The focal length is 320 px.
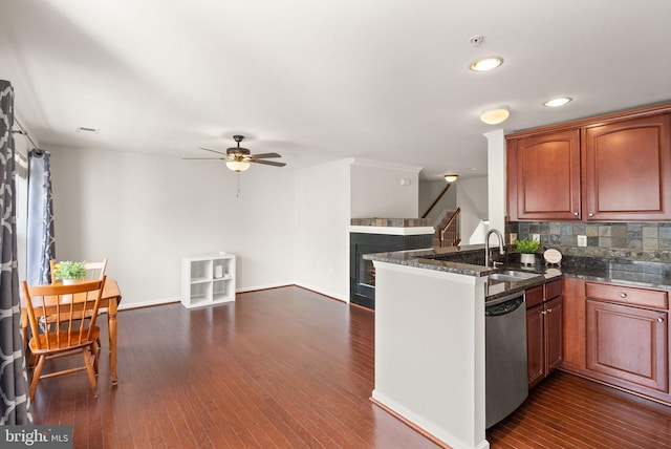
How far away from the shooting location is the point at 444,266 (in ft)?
6.63

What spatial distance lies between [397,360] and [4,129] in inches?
104

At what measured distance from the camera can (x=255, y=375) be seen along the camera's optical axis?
2.91 metres

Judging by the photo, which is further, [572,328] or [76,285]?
[572,328]

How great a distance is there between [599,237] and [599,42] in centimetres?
218

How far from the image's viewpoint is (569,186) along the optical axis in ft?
10.3

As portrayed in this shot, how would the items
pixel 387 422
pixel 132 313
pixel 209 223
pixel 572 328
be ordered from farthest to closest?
pixel 209 223, pixel 132 313, pixel 572 328, pixel 387 422

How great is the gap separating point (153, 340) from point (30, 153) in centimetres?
256

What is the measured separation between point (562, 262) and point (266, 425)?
10.7 ft

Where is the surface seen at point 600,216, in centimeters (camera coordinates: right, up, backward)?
(241, 7, -296)

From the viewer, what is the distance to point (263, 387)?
269 centimetres

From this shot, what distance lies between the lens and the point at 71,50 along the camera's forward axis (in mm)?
1987

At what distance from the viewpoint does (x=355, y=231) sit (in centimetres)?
530

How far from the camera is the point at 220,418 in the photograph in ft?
7.52

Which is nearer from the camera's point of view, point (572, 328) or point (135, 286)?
point (572, 328)

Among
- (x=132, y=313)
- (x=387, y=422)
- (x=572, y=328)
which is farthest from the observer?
(x=132, y=313)

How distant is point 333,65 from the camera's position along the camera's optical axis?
2.15 meters

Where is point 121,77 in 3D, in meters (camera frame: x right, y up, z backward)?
(-1.55, 1.06, -2.34)

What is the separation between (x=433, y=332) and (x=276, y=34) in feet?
6.58

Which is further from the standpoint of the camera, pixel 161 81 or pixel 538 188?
pixel 538 188

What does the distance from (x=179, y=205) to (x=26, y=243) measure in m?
1.99

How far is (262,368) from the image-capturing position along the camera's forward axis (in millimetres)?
3029

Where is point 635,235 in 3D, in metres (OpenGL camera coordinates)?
(2.83, -0.10, -3.06)
